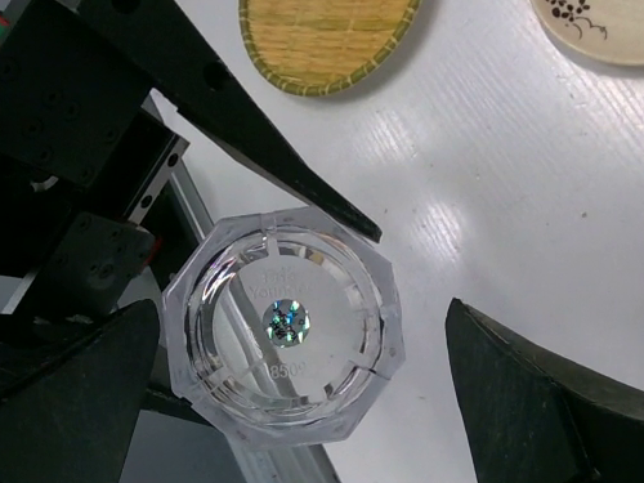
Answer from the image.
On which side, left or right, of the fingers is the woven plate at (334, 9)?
right
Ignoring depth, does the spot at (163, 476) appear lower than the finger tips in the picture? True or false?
true
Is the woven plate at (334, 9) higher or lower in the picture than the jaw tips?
higher
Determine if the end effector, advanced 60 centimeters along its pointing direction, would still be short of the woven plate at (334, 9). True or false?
false
